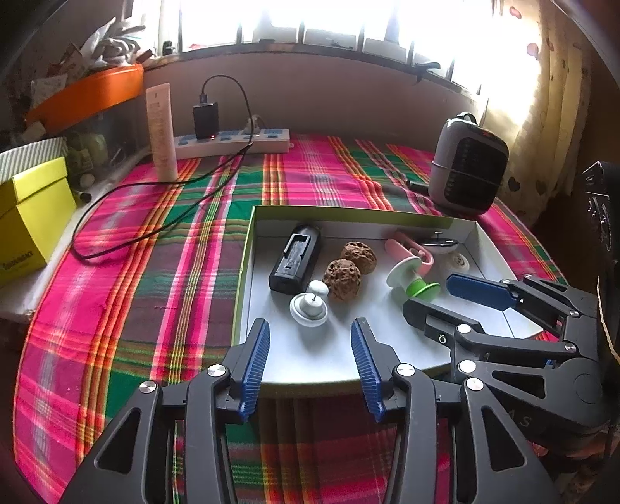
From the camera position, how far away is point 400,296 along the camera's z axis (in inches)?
7.30

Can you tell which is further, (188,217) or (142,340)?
(188,217)

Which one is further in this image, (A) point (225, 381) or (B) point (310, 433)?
(B) point (310, 433)

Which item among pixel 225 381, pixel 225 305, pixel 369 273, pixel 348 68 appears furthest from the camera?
pixel 348 68

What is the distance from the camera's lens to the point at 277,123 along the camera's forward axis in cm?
47.9

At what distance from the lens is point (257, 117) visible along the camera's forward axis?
388 millimetres

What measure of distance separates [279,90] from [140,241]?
0.440m

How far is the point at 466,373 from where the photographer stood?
0.232ft

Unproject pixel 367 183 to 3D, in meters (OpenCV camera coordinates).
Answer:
(0.080, -0.110, 0.311)

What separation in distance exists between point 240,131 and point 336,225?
0.320 metres

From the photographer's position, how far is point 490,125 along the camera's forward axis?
0.468 meters

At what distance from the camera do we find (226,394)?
71mm

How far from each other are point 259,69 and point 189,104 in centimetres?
17.5

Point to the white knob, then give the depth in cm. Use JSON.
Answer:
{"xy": [309, 306], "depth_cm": 14.9}

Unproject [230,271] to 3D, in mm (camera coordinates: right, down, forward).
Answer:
(-65, 7, 189)

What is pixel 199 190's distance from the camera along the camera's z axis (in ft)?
0.906

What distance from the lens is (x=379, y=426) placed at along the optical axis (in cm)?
11.6

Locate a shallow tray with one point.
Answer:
(248,271)

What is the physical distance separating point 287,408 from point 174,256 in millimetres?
161
